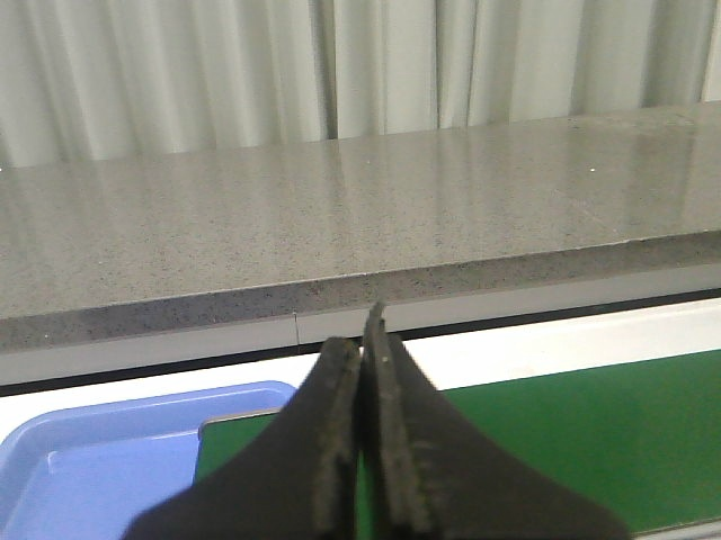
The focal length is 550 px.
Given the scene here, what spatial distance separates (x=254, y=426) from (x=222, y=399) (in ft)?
0.355

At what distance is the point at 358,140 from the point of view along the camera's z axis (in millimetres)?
1177

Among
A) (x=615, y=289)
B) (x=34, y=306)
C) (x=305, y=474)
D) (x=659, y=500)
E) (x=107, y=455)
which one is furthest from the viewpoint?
(x=615, y=289)

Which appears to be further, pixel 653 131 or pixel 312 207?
pixel 653 131

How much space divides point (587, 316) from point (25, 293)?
24.97 inches

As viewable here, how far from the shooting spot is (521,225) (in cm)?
68.0

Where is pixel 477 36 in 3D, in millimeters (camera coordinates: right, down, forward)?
(236, -426, 1135)

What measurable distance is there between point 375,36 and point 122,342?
804 mm

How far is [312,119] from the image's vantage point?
116.6 centimetres

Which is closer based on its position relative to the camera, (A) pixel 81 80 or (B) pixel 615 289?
(B) pixel 615 289

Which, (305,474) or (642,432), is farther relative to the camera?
(642,432)

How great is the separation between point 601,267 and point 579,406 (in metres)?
0.249

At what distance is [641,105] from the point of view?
1.250m

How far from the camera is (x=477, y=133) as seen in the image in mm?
1146

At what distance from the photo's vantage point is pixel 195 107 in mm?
1144

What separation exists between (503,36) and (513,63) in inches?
2.82

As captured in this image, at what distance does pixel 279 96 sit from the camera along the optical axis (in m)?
1.166

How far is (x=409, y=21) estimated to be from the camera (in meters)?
1.100

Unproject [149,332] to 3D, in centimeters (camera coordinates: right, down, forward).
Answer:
(-22.4, 9.2, 58.7)

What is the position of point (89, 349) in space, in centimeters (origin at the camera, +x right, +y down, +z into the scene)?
(-28.7, 11.0, 58.8)

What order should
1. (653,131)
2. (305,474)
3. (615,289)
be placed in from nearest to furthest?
1. (305,474)
2. (615,289)
3. (653,131)

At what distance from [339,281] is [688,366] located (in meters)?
0.327

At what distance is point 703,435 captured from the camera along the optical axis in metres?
0.384
